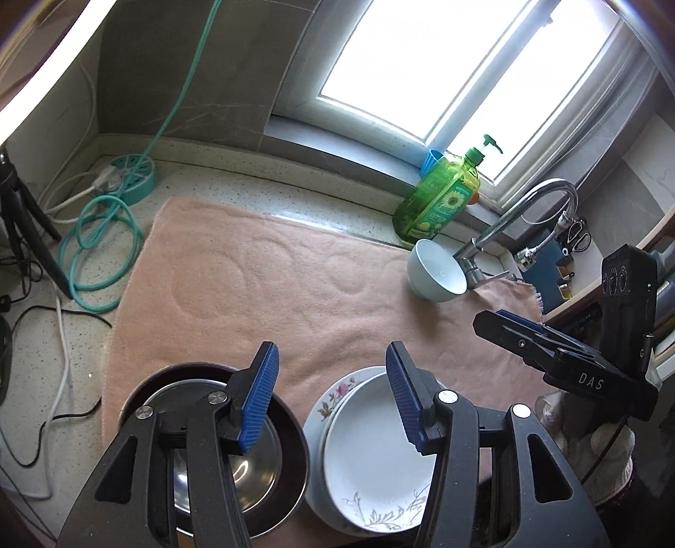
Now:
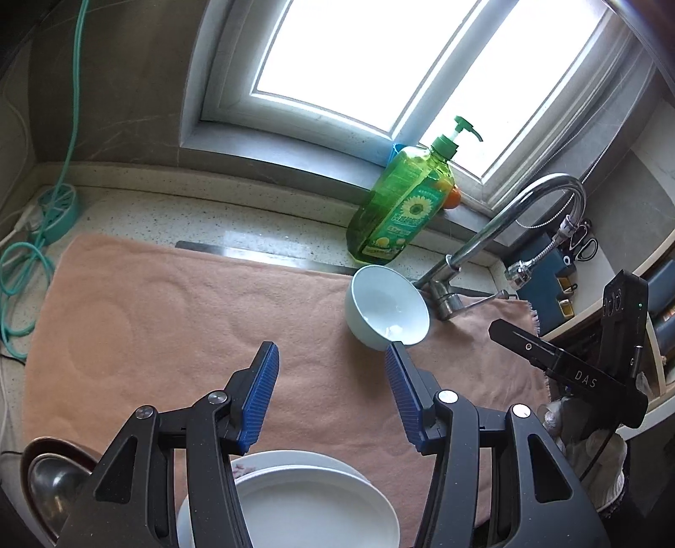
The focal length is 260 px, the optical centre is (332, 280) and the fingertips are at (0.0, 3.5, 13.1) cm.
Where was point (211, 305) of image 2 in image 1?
[311, 260]
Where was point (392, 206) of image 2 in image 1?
[432, 199]
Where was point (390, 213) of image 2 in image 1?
[432, 204]
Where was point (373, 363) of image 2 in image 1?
[429, 312]
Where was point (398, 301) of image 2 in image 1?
[442, 268]
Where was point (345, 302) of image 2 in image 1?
[409, 264]
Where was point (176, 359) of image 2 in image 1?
[288, 300]
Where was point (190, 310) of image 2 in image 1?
[294, 263]
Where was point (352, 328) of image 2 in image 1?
[414, 284]
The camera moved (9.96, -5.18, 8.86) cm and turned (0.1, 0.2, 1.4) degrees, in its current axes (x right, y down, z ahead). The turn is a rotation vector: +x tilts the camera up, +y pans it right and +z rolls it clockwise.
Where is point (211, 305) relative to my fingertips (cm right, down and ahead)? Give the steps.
Match in image 1: (311, 260)
Lens distortion: too large to triangulate
Depth ≈ 25.8 cm
Right of the camera ≈ -13.1 cm
Down from the camera ≈ 2.7 cm
From the fingertips = (right, down, depth) − fingertips = (-13.1, 2.7, 25.8) − (0.0, 3.5, 13.1) = (-13.1, -0.8, 12.7) cm
Between the fingers? no
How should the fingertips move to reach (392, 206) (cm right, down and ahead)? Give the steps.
Match in image 1: (432, 199)
Lens distortion: too large to triangulate
Depth ≈ 34.3 cm
Right of the camera ≈ 8.2 cm
Down from the camera ≈ -10.2 cm
From the fingertips = (right, down, depth) − fingertips = (8.2, -10.2, 34.3) − (0.0, 3.5, 13.1) = (8.2, -13.7, 21.2) cm
Between the fingers? no
